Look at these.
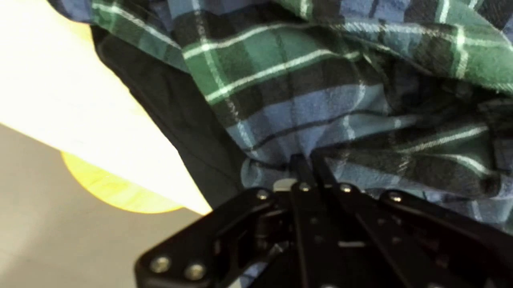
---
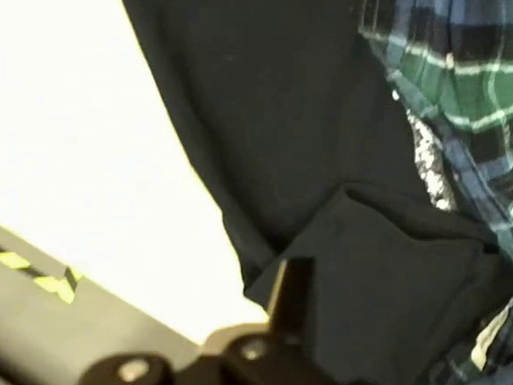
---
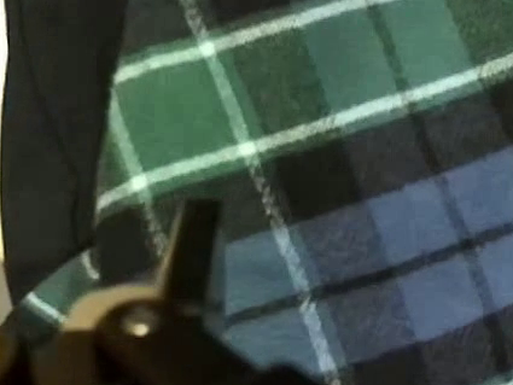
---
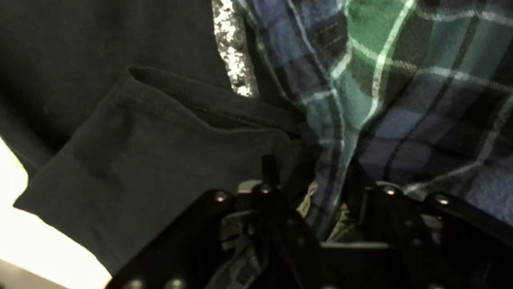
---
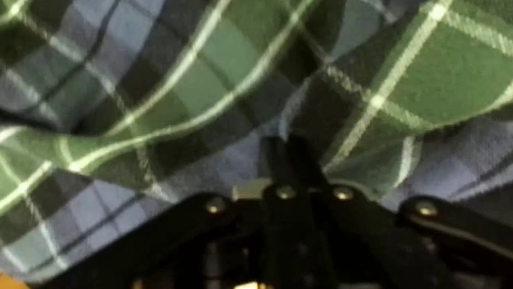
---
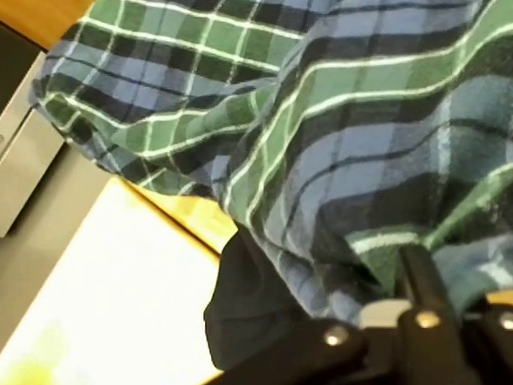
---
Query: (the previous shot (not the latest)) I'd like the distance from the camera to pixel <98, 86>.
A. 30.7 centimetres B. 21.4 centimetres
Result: B
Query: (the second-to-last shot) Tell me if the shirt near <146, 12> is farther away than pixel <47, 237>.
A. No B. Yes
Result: A
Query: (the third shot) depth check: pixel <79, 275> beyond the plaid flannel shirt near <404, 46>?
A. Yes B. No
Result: A
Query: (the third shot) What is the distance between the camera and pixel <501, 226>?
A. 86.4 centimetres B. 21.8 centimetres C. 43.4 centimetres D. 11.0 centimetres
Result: B
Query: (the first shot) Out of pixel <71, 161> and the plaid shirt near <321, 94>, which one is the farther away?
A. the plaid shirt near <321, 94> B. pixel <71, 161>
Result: B
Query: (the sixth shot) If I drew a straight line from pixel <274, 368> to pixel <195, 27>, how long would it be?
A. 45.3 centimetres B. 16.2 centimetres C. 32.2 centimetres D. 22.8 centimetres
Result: A
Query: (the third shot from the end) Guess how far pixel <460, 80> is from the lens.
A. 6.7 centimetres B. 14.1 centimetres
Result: B
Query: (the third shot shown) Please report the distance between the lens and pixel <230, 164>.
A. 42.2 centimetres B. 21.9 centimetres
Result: B
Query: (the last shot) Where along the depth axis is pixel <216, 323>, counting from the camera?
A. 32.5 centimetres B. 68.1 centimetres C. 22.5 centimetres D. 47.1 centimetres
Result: D
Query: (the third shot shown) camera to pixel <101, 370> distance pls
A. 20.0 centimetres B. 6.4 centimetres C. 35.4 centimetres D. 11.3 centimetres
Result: D
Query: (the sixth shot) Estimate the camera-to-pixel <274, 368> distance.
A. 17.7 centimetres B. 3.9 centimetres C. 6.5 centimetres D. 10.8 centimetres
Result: D
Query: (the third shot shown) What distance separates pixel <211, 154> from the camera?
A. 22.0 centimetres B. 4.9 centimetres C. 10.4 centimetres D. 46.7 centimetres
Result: A
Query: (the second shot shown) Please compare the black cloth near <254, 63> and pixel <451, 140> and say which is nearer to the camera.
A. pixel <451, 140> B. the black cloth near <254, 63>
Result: A
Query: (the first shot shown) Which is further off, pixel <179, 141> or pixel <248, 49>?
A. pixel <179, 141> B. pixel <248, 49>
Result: A
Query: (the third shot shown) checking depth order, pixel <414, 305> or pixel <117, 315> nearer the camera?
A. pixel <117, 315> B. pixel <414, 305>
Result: A
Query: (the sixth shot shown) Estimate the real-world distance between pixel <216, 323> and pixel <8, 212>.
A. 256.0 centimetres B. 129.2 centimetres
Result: A
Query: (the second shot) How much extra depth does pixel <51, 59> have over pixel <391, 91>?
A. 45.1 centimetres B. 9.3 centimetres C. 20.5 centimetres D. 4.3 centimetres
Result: B
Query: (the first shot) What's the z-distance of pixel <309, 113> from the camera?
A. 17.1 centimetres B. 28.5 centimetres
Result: A
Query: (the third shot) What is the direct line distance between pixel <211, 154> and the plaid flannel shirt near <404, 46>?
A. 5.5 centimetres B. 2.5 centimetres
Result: A
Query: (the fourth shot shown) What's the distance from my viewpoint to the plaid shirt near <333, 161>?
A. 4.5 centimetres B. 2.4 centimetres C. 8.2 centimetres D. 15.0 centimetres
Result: D
